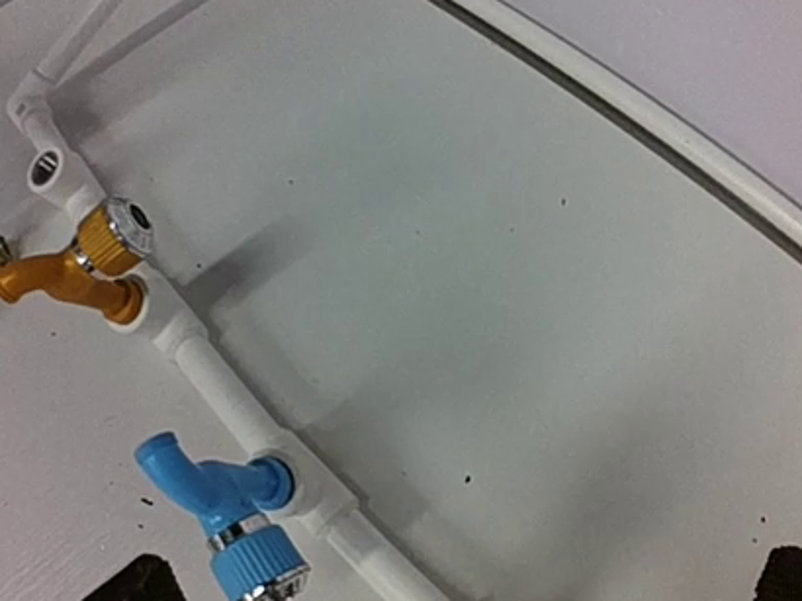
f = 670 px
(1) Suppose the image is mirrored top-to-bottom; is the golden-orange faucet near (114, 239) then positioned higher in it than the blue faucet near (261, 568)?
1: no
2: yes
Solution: 1
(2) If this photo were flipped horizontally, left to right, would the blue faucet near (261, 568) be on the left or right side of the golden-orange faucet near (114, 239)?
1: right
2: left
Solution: 2
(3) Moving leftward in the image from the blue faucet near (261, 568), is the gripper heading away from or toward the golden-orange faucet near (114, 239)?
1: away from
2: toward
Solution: 2
